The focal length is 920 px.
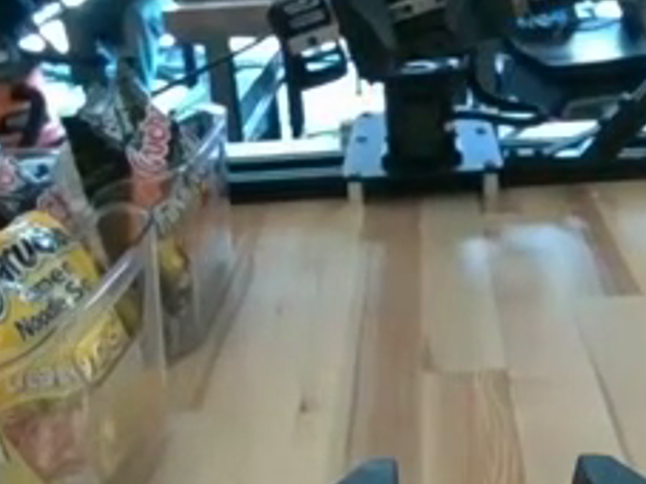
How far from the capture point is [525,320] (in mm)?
523

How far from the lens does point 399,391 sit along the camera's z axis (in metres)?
0.463

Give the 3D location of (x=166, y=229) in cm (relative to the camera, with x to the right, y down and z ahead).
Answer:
(-8.3, -0.6, 50.8)

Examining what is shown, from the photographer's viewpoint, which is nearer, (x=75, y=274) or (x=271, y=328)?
(x=75, y=274)

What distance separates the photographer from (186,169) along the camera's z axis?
0.521 m

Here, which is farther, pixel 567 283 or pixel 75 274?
pixel 567 283

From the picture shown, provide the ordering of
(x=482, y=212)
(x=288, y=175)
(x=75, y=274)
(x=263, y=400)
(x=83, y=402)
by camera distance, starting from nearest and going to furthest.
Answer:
(x=83, y=402)
(x=75, y=274)
(x=263, y=400)
(x=482, y=212)
(x=288, y=175)

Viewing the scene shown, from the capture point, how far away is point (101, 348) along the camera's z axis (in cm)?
38.9

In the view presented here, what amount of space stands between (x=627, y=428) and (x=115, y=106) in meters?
0.325

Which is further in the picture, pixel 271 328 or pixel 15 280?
pixel 271 328

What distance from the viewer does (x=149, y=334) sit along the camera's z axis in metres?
0.436

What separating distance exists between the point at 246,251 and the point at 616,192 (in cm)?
29.3

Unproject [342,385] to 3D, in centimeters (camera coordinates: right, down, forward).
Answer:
(1.1, 7.5, 47.3)

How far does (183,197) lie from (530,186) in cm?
34.0

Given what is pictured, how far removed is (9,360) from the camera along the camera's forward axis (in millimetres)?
342

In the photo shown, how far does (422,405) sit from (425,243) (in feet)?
0.727

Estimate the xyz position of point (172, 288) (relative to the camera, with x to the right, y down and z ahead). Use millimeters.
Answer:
(-83, 27, 522)

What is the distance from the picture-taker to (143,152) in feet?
1.675

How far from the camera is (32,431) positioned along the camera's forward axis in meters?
0.341

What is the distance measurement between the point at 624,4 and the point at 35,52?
2554 millimetres

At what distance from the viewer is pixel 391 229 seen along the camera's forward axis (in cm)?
69.0

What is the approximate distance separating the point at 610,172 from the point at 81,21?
136.67 inches

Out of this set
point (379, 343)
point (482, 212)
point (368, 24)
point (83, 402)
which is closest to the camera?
point (83, 402)
